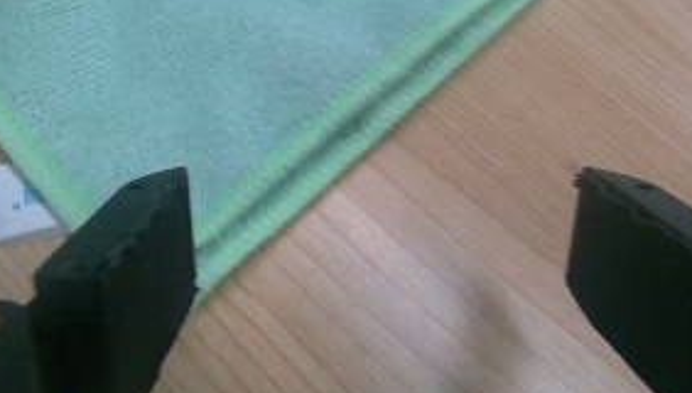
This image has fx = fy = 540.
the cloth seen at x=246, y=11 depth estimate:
6.4 in
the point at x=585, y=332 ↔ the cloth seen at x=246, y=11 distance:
5.1 in
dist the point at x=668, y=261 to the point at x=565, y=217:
2.6 in
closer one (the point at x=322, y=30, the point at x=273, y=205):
The point at x=273, y=205
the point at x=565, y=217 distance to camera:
5.5 in
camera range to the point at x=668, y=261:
2.9 in
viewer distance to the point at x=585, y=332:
5.1 in
